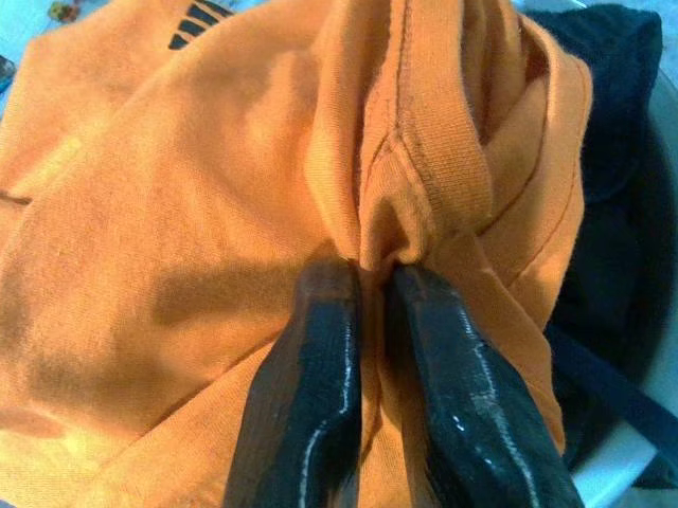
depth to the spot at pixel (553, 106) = 0.11 m
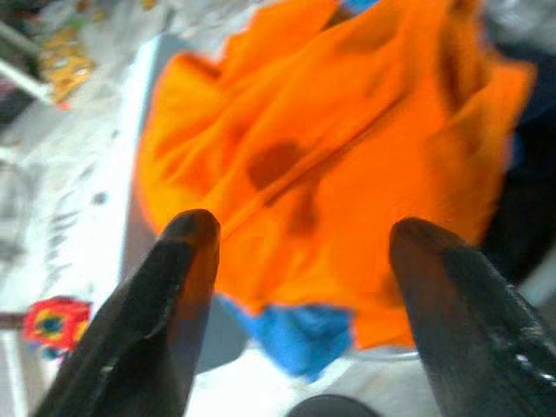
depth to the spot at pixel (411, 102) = 0.16 m
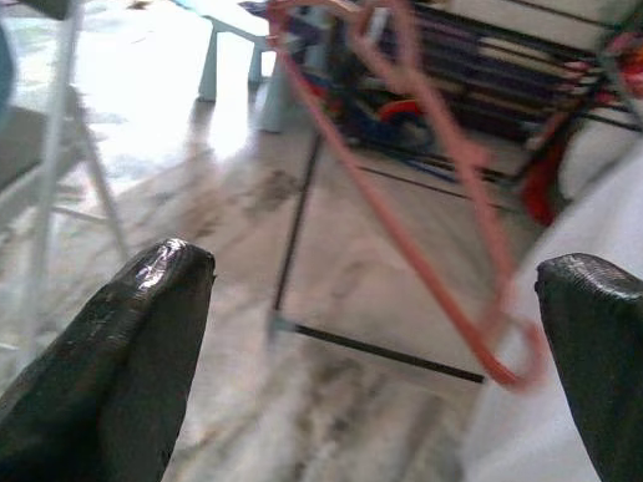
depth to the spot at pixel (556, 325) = 0.09 m
